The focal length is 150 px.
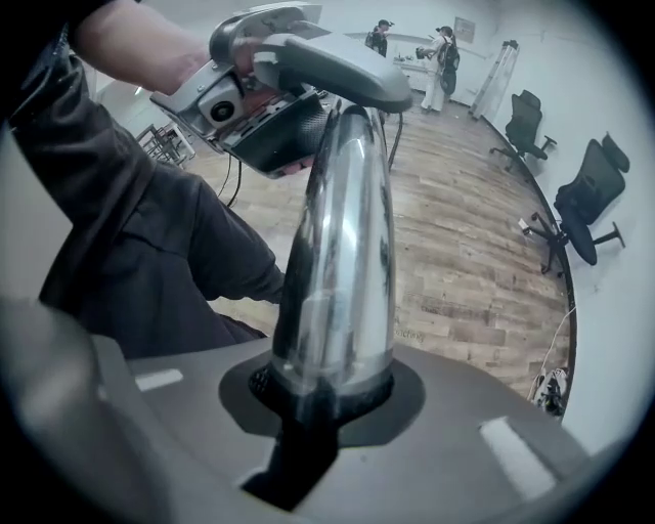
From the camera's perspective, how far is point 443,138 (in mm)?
1355

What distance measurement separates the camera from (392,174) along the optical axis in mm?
1138

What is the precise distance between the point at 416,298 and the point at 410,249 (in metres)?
0.291

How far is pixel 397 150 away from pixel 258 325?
6.110 feet

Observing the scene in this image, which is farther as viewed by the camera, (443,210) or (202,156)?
(202,156)

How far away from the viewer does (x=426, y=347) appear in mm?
631

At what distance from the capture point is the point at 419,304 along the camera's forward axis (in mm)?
727

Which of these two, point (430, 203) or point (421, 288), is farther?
point (430, 203)

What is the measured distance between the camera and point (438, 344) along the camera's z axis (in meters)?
0.626

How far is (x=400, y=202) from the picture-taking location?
1.009 metres

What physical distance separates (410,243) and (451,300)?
0.408m

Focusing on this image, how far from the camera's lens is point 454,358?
0.575 meters

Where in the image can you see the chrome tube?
[338, 256]

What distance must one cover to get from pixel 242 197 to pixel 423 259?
1.498m

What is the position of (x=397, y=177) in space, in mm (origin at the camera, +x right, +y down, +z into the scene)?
(580, -640, 1118)

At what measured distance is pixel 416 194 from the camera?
3.356 ft

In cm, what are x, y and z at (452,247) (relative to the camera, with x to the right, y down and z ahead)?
(80.3, -5.8, 82.4)

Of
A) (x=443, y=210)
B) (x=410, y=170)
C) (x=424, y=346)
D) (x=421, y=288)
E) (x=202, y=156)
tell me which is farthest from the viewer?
(x=202, y=156)
